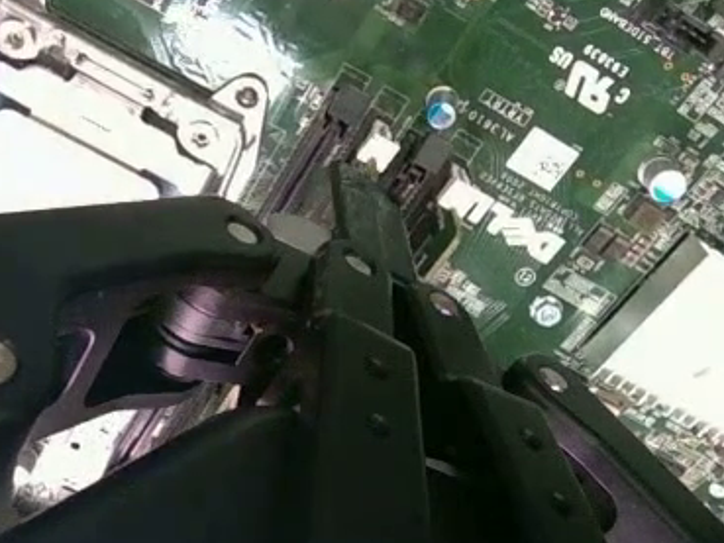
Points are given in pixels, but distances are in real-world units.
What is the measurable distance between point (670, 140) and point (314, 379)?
12.4 centimetres

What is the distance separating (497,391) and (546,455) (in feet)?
0.043

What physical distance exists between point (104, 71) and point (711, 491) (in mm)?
204

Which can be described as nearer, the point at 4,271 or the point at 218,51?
the point at 4,271

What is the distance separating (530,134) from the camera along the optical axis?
0.593 ft

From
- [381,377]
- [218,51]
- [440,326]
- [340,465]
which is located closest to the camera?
[340,465]

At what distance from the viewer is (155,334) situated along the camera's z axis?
0.367ft

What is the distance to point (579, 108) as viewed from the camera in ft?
0.584

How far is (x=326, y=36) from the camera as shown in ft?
0.558

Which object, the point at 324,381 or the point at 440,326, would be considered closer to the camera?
the point at 324,381

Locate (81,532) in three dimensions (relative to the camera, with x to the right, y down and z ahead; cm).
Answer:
(-2.4, 2.2, 6.4)

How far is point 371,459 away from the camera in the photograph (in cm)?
8.1

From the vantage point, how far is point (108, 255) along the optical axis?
94mm

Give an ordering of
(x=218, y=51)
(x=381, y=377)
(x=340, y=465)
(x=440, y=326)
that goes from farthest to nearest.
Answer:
1. (x=218, y=51)
2. (x=440, y=326)
3. (x=381, y=377)
4. (x=340, y=465)

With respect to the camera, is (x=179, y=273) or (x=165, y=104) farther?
(x=165, y=104)

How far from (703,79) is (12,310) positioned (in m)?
0.154

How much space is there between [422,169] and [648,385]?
3.45 inches

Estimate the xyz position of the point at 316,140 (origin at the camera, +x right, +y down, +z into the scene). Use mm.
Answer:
(-11, -30, 179)

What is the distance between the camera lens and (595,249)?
0.195m

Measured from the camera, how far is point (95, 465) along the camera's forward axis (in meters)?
0.237

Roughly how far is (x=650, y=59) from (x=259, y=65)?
0.085m

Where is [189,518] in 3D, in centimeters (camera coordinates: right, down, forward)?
(-1.6, 2.3, 7.2)

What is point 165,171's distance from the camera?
7.09 inches
